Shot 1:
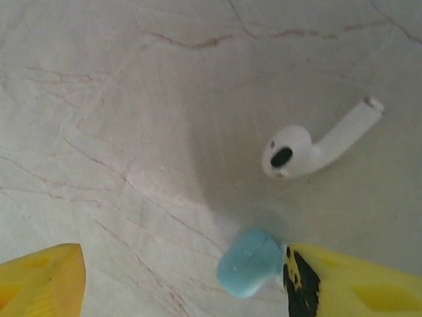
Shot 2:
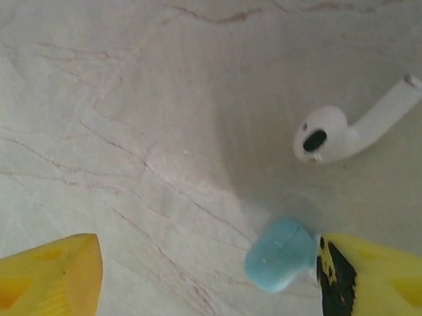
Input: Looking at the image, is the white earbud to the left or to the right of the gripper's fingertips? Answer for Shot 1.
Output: Right
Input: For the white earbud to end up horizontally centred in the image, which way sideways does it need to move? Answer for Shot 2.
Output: Left
